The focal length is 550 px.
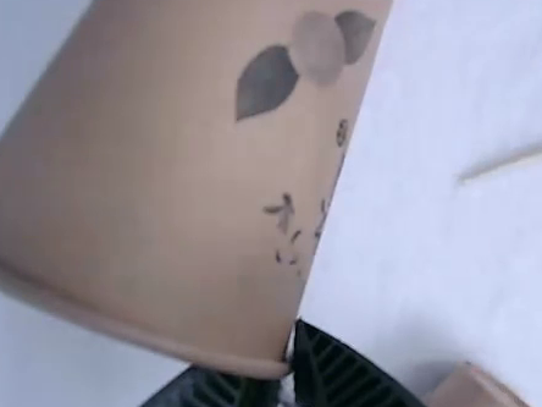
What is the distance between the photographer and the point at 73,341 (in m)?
0.289

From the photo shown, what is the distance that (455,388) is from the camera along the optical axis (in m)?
0.216

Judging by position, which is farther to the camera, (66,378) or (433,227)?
(66,378)

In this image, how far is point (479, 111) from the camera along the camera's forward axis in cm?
23.0

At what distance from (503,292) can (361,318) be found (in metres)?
0.065

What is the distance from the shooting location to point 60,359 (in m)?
0.292

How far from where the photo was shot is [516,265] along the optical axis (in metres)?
0.235

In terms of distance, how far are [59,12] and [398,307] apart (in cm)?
20.3

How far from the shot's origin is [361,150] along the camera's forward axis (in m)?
0.243

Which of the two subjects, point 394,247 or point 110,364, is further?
point 110,364

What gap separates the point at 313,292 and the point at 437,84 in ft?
0.356

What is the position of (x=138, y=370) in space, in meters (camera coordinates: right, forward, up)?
(-0.067, 0.284, -0.085)

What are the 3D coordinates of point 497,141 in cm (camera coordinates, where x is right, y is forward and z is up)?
(9.6, 23.0, 2.7)

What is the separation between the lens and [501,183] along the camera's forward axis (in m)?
0.232

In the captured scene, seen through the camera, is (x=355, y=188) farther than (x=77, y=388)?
No

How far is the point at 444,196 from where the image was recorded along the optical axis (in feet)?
0.781

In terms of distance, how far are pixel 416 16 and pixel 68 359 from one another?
0.776 ft

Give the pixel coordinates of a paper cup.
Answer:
(170,150)
